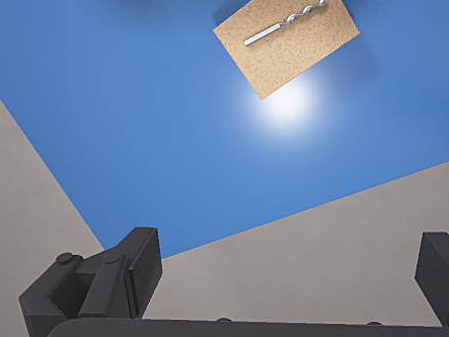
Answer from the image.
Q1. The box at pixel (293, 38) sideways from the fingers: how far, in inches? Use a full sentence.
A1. The arm's lateral step to align the jaws with the box at pixel (293, 38) is 0.5 in right.

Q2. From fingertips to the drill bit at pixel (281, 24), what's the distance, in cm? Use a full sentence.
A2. The drill bit at pixel (281, 24) lies roughly 24.5 cm from the fingertips.

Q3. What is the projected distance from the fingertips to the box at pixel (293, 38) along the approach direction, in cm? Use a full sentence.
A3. Projected onto the approach axis, the distance from the fingertips to the box at pixel (293, 38) comes to 23.4 cm.

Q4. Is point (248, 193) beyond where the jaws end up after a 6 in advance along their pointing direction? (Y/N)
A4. Y

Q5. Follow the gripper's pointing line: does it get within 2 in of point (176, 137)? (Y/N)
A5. N

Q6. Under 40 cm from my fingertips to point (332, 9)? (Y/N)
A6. Y

